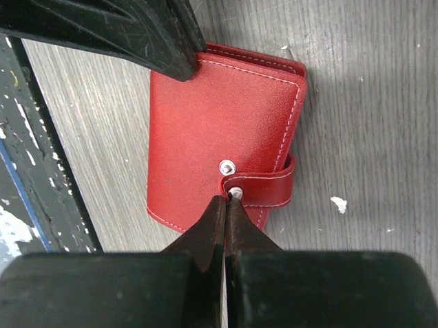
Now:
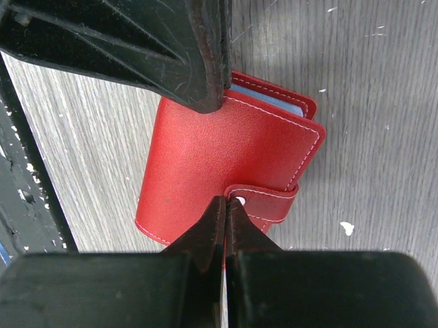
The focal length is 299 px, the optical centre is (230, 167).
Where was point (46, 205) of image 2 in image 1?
[69, 192]
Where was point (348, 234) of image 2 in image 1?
[342, 211]
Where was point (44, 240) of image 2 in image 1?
[71, 225]
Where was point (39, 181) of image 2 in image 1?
[63, 168]
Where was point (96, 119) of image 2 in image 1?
[97, 106]
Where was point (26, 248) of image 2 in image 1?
[59, 234]
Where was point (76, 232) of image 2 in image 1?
[93, 217]
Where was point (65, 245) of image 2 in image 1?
[86, 231]
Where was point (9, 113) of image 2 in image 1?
[37, 108]
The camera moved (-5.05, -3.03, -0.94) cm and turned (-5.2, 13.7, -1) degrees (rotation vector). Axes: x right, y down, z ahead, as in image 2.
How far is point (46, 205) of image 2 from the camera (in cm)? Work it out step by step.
In image 1: (69, 192)
Lens distortion: small
Without the rotation = (69, 192) rotated by (5.2, -13.7, 1) degrees = (-39, 163)
Parallax in x = -39 − 46 = -85 px
Pixels from centre = -39 − 230 = -269 px
Depth = (focal length × move right − pixels from centre × move ahead) / parallax = (299 × (-5.05) − (-269) × (-0.94)) / (-85) = (-1509.95 − 252.86) / (-85) = -1762.81 / (-85) = 20.7 cm
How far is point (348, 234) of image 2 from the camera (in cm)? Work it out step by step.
In image 1: (342, 211)
Lens distortion: small
Without the rotation = (342, 211) rotated by (5.2, -13.7, 1) degrees = (265, 183)
Parallax in x = 265 − 348 = -83 px
Pixels from centre = 265 − 230 = 35 px
Depth = (focal length × move right − pixels from centre × move ahead) / parallax = (299 × (-5.05) − 35 × (-0.94)) / (-83) = (-1509.95 − (-32.9)) / (-83) = -1477.05 / (-83) = 17.8 cm
